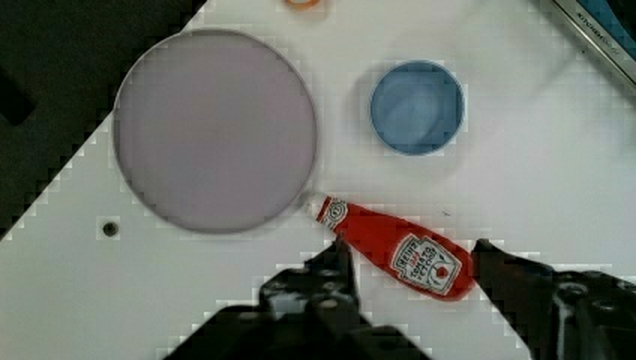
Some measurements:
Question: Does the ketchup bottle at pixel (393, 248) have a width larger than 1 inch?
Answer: yes

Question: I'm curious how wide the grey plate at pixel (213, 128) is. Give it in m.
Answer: roughly 0.241 metres

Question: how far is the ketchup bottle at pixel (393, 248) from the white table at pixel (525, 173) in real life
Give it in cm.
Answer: roughly 20.4 centimetres

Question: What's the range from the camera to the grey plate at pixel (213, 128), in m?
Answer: roughly 0.566 metres

